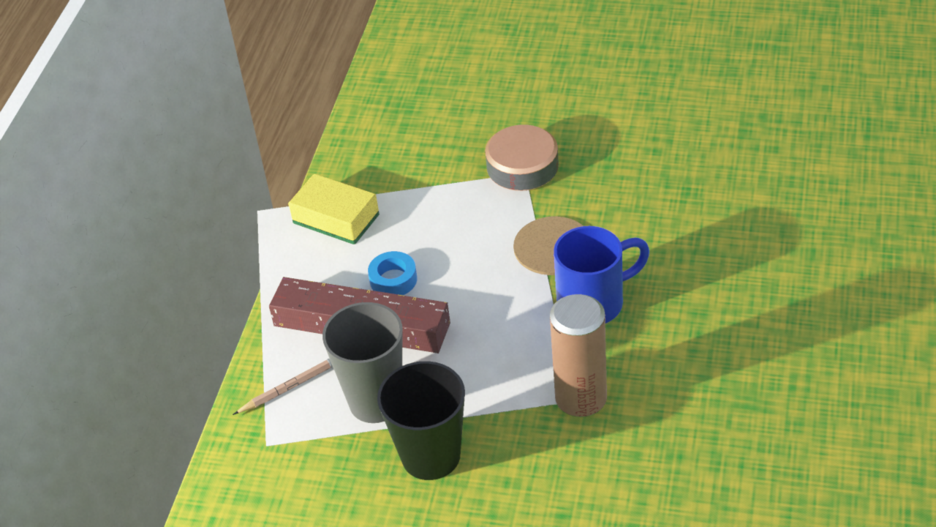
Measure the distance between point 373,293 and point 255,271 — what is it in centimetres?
103.1

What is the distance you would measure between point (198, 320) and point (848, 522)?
124.8cm

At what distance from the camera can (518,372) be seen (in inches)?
64.58

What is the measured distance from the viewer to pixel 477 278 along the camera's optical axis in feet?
5.70

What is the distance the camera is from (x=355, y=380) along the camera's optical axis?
1.55 meters

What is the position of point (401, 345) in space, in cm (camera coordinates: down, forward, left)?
(8.1, 154.9, 6.6)

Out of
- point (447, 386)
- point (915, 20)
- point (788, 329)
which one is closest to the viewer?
point (447, 386)

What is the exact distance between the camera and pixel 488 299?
171.5 cm

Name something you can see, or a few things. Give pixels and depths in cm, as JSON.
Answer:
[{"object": "box", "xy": [326, 298], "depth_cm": 168.8}, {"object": "mug", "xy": [594, 258], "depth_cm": 169.8}]

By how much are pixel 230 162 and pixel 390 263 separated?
83.6 centimetres

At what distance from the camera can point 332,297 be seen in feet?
5.54

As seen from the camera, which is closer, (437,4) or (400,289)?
(400,289)

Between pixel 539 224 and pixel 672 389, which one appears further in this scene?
pixel 539 224

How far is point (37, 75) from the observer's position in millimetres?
1862

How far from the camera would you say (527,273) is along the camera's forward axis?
1.74 metres

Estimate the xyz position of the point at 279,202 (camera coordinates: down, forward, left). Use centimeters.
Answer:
(-11.4, 292.7, 35.2)

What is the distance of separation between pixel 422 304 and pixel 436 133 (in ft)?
1.03

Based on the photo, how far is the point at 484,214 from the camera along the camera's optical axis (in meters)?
1.81
